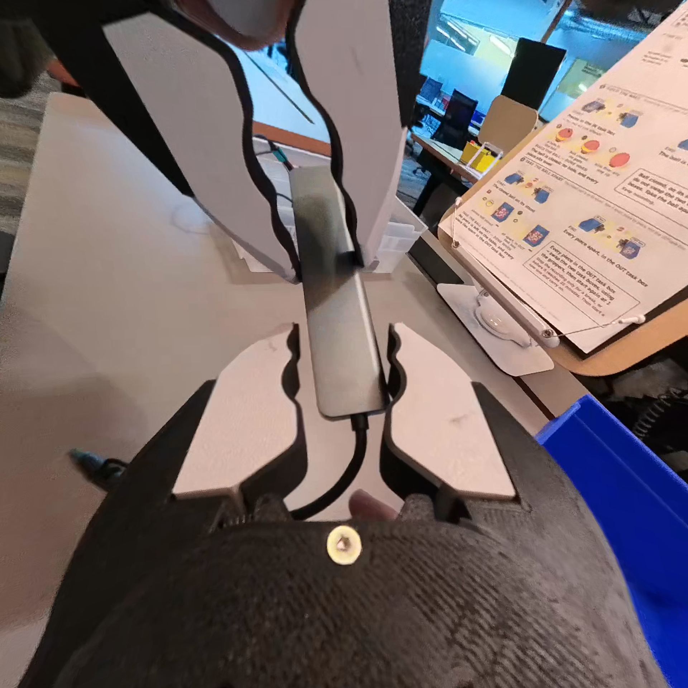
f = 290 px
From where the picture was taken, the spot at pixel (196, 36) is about seven centimetres away.
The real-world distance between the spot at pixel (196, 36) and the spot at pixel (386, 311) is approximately forty centimetres.
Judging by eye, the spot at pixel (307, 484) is twenty-four centimetres from the camera.
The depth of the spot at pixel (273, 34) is ten centimetres.
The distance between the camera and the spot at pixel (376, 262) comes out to fifty centimetres.
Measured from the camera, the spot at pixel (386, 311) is forty-six centimetres away.
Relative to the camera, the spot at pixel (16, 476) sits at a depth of eighteen centimetres.
